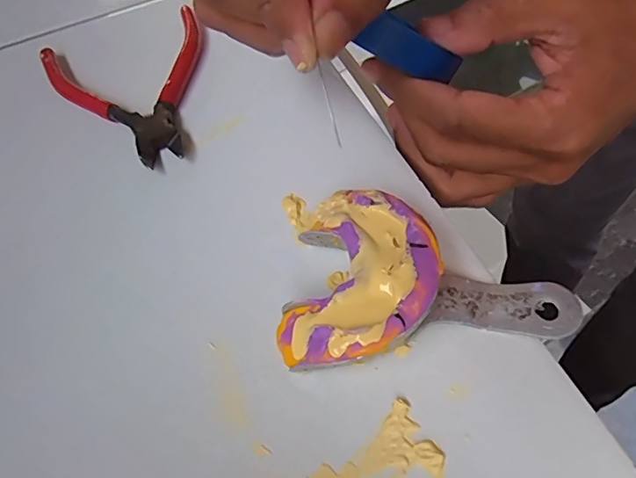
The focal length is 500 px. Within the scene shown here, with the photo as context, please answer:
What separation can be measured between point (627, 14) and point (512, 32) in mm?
43

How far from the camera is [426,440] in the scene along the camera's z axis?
15.3cm

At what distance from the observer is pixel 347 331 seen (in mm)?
155

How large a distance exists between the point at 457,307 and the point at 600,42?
0.116 m

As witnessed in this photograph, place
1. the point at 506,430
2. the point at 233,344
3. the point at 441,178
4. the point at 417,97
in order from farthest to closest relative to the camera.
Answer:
the point at 441,178 → the point at 417,97 → the point at 233,344 → the point at 506,430

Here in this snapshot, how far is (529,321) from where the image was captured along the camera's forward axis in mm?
169

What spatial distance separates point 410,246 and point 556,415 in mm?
68

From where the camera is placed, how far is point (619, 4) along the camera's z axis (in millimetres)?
192

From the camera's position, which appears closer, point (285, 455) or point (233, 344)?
point (285, 455)

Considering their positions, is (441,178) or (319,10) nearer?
(319,10)

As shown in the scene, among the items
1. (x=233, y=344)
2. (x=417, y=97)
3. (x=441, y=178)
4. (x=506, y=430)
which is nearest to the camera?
(x=506, y=430)

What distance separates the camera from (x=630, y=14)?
0.631 ft

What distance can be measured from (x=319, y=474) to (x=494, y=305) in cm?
8.2

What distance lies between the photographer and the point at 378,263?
16.6 centimetres

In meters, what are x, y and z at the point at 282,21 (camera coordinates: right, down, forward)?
(-0.011, -0.065, 0.150)

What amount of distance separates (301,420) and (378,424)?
0.081ft

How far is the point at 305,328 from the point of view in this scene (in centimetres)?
16.2

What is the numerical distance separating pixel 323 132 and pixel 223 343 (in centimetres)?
11.4

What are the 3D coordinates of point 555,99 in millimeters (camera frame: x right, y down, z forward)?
(90, -53, 188)

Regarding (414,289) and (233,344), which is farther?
(233,344)

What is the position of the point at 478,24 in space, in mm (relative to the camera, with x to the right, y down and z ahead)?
(62, -83, 192)

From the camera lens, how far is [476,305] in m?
0.175

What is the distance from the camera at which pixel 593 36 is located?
0.626 feet
